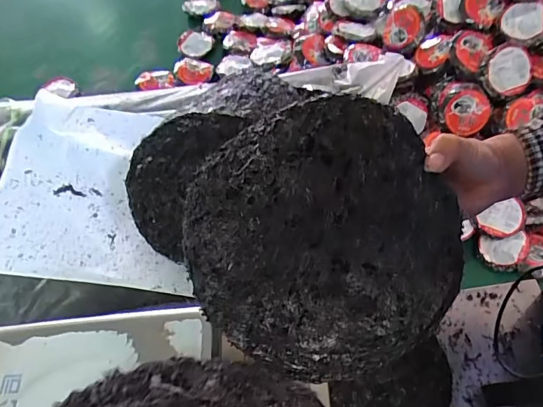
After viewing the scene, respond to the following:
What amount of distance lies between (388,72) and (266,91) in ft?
0.62

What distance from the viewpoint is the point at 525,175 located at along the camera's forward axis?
1.184 feet

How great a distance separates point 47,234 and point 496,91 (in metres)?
1.31

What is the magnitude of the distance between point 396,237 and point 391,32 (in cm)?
151.1

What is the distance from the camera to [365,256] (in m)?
0.31

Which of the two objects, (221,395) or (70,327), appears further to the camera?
(70,327)

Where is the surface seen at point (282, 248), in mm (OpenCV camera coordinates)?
(9, 34, 320)

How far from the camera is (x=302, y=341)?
1.040ft

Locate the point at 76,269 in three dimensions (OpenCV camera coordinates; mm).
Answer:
(-231, 81, 544)

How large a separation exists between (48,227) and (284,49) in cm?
142.7

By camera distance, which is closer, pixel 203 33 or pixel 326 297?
pixel 326 297

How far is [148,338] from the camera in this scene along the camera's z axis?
0.40m

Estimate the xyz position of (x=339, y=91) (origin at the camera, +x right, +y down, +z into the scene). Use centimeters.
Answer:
(11.6, -18.8, 72.2)

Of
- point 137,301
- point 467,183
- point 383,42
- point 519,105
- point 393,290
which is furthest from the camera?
point 383,42

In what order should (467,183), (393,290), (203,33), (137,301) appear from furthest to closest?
(203,33)
(137,301)
(467,183)
(393,290)

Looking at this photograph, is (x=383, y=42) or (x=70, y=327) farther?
(x=383, y=42)

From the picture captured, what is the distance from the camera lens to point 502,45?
1338mm

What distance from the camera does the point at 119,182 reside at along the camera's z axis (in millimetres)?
618

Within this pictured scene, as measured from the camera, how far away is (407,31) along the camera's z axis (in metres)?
1.51

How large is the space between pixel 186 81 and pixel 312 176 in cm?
183.0

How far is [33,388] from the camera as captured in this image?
390mm

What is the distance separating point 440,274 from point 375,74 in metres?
0.44

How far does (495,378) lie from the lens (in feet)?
1.92
